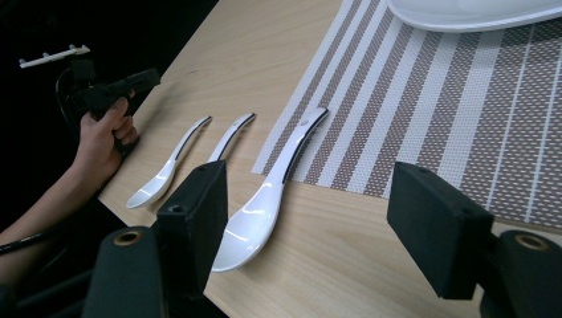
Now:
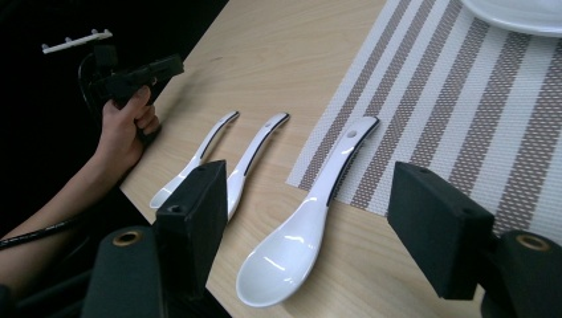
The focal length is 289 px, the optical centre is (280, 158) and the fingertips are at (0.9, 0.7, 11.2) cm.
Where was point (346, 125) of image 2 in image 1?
[302, 117]
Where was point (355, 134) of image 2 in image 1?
[307, 122]
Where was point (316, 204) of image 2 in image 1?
[273, 184]
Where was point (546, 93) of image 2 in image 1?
[448, 83]
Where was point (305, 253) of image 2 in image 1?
[264, 226]
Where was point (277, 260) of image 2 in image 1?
[241, 234]
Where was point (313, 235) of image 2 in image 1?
[270, 209]
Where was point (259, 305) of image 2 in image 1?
[222, 269]
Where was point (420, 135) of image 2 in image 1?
[359, 120]
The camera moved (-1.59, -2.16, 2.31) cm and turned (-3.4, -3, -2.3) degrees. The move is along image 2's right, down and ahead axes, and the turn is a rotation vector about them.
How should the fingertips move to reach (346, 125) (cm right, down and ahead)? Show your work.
Same point in image 1: (302, 117)
Lens distortion: small
With the camera's turn undone = (302, 117) rotated by (3.4, 3, 2.3) degrees = (320, 100)
Parallax in x = 320 − 346 = -26 px
Pixels from centre = 320 − 280 = 40 px
Depth = (focal length × move right − pixels from centre × move ahead) ÷ parallax = (289 × (-1.59) − 40 × 2.31) ÷ (-26) = (-459.51 − 92.4) ÷ (-26) = -551.91 ÷ (-26) = 21.2 cm
Right of the camera = (x − centre x) × depth ÷ focal length = (346 − 280) × 21.2 ÷ 289 = 4.8 cm
Down from the camera = (y − centre y) × depth ÷ focal length = (125 − 158) × 21.2 ÷ 289 = -2.4 cm
Offset = (right, down, depth) − fingertips = (4.8, -2.4, 21.2) − (0.9, 0.7, 11.2) = (3.9, -3.1, 10.0) cm
Between the fingers? no
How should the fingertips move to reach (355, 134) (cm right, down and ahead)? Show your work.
Same point in image 1: (307, 122)
Lens distortion: small
With the camera's turn undone = (307, 122) rotated by (3.4, 3, 2.3) degrees = (324, 106)
Parallax in x = 324 − 355 = -31 px
Pixels from centre = 324 − 280 = 44 px
Depth = (focal length × move right − pixels from centre × move ahead) ÷ parallax = (289 × (-1.59) − 44 × 2.31) ÷ (-31) = (-459.51 − 101.64) ÷ (-31) = -561.15 ÷ (-31) = 18.1 cm
Right of the camera = (x − centre x) × depth ÷ focal length = (355 − 280) × 18.1 ÷ 289 = 4.7 cm
Down from the camera = (y − centre y) × depth ÷ focal length = (134 − 158) × 18.1 ÷ 289 = -1.5 cm
Offset = (right, down, depth) − fingertips = (4.7, -1.5, 18.1) − (0.9, 0.7, 11.2) = (3.8, -2.2, 6.9) cm
Between the fingers? no
